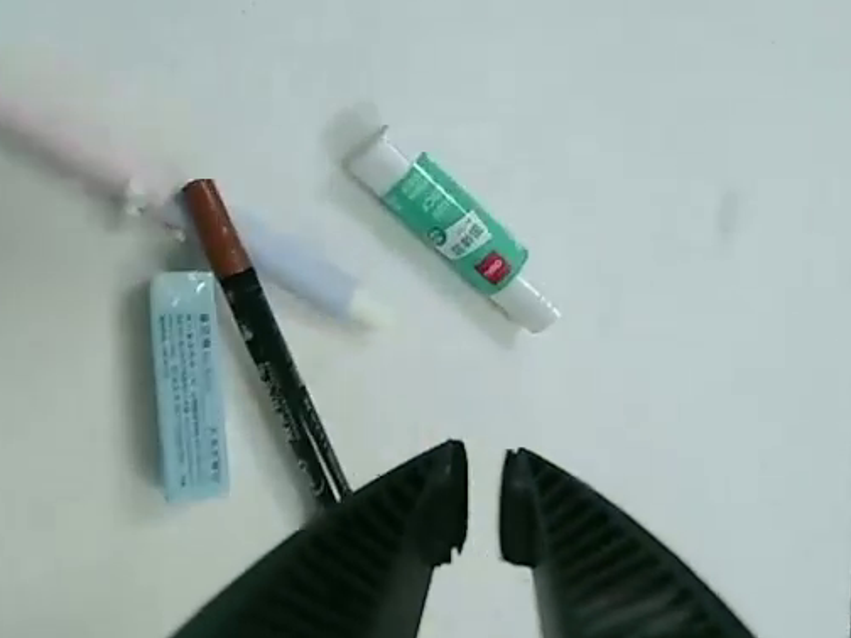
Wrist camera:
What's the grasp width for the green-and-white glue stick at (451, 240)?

2.2 centimeters.

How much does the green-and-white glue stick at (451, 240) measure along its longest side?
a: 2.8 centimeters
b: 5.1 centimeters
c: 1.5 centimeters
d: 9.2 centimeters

d

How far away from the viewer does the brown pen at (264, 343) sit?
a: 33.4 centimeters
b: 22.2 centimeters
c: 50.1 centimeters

b

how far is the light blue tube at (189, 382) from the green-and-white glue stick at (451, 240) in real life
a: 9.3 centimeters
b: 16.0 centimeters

a

